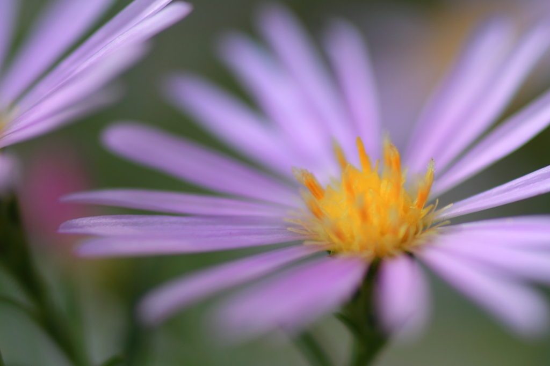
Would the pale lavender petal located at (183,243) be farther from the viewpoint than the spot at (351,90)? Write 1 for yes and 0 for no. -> 0
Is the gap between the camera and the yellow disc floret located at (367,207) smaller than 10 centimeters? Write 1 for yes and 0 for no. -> 1
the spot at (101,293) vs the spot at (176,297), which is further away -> spot at (101,293)
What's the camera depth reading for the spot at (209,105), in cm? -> 7.0
